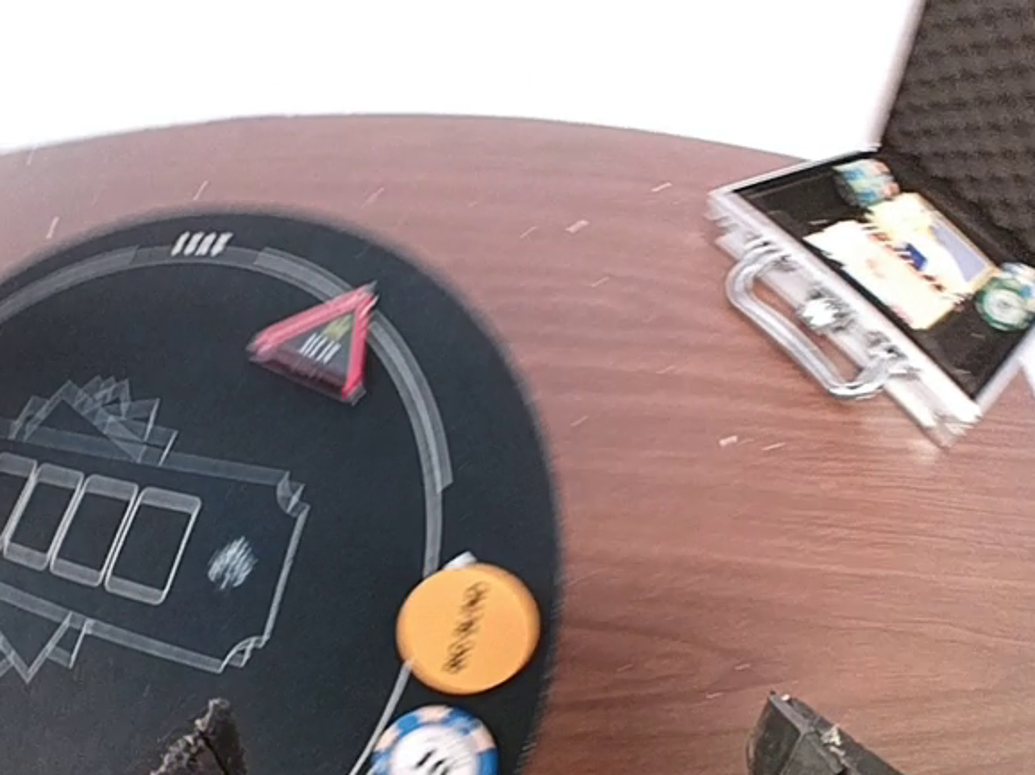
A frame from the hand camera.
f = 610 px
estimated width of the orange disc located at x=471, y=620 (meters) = 0.052
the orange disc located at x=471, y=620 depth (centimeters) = 21.4
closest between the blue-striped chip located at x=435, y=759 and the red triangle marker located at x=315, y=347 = blue-striped chip
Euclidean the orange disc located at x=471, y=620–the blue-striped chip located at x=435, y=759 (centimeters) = 5.3
